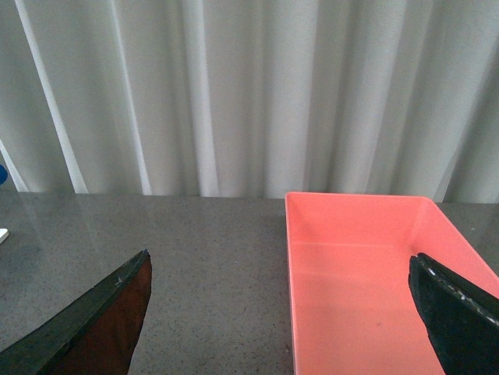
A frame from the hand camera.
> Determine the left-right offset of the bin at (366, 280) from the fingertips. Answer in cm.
17.6 cm right
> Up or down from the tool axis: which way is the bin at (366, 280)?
down
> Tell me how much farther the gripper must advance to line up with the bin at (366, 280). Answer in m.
0.277 m
